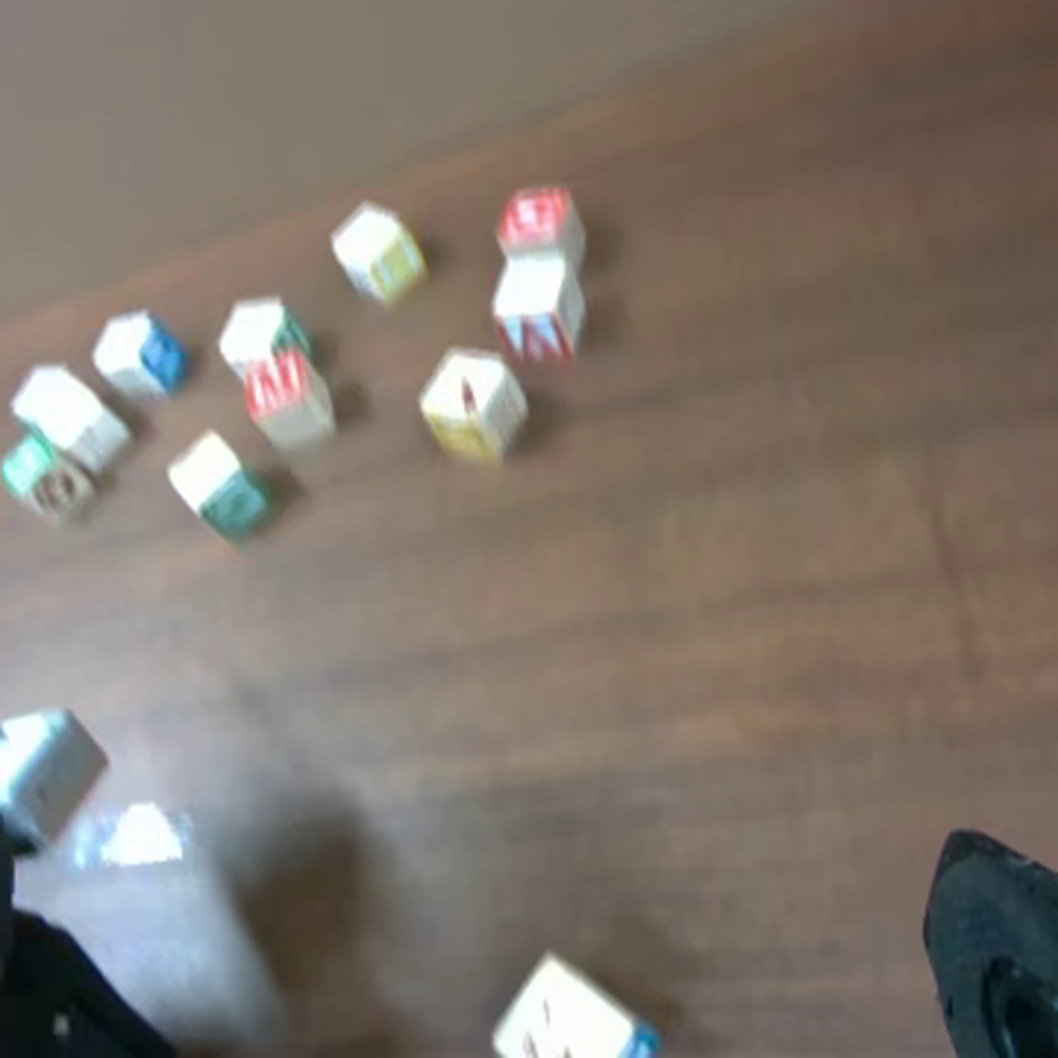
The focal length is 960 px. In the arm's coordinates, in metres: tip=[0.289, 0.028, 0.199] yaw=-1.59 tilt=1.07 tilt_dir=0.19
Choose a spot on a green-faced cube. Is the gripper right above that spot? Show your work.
Green-faced cube: pixel (227, 495)
Spot straight below the gripper: below the image
Error right in the image: about -0.194 m
Error up in the image: about 0.231 m
Image right, in the arm's axes = (cos(yaw), sin(yaw)) = (cos(-1.59), sin(-1.59)) = (-0.019, -1.000)
Image up, in the arm's axes = (-sin(yaw), cos(yaw)) = (1.000, -0.019)
Move = error right * image right + error up * image up = -0.194 * (-0.019, -1.000) + 0.231 * (1.000, -0.019) = (0.235, 0.190) m
New position = tip + move = (0.289, 0.028) + (0.235, 0.190) = (0.524, 0.218) m
Distance to move = sqrt(0.235^2 + 0.190^2) = 0.302 m
Lined up (within 0.02 m)? 0.302 >= 0.02, so no
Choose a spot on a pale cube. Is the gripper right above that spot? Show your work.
Pale cube: pixel (474, 395)
Spot straight below the gripper: below the image
Error right in the image: about -0.072 m
Error up in the image: about 0.245 m
Image right, in the arm's axes = (cos(yaw), sin(yaw)) = (cos(-1.59), sin(-1.59)) = (-0.019, -1.000)
Image up, in the arm's axes = (-sin(yaw), cos(yaw)) = (1.000, -0.019)
Move = error right * image right + error up * image up = -0.072 * (-0.019, -1.000) + 0.245 * (1.000, -0.019) = (0.246, 0.067) m
New position = tip + move = (0.289, 0.028) + (0.246, 0.067) = (0.535, 0.095) m
Distance to move = sqrt(0.246^2 + 0.067^2) = 0.255 m
Lined up (within 0.02 m)? 0.255 >= 0.02, so no
